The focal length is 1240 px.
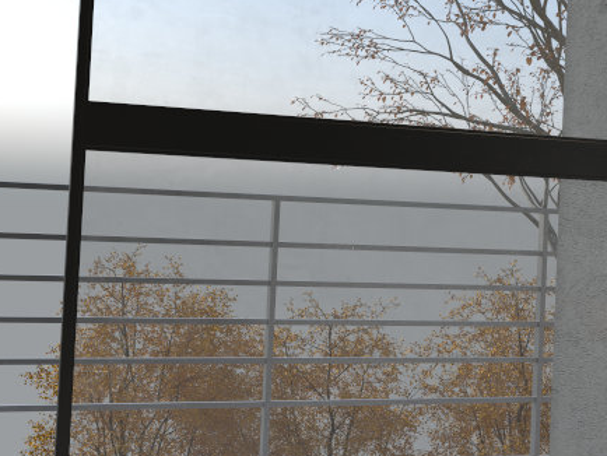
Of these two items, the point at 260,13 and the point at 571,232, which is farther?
the point at 571,232

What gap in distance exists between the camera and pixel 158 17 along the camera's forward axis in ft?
16.3

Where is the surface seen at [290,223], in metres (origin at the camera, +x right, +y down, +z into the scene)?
(-0.05, -0.02, 4.80)

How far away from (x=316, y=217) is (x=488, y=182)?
68 centimetres

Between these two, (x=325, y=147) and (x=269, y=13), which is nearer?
(x=325, y=147)

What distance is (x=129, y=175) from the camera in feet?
16.2

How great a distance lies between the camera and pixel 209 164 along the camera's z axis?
15.9 ft

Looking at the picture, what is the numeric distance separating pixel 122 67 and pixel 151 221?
2.01 feet

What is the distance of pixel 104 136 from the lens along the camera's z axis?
2409 mm

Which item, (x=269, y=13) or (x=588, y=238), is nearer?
(x=269, y=13)

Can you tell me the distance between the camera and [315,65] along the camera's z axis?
4.84 meters

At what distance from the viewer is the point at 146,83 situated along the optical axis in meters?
4.90

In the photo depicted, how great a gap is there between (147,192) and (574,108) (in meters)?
3.00

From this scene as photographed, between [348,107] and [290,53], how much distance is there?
12.2 inches

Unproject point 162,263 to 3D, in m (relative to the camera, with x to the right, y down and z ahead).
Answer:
(-0.53, 0.13, 4.85)

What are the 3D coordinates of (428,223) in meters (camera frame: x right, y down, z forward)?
(0.47, -0.02, 4.64)

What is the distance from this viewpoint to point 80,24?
7.83 ft

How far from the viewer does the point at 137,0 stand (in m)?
4.89

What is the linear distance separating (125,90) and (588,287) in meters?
2.83

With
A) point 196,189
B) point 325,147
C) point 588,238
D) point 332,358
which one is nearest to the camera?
point 325,147

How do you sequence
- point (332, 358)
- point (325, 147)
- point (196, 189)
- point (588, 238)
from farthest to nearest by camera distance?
point (332, 358) > point (588, 238) > point (196, 189) > point (325, 147)

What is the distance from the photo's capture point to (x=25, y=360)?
4.15 metres

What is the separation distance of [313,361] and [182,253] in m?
3.48
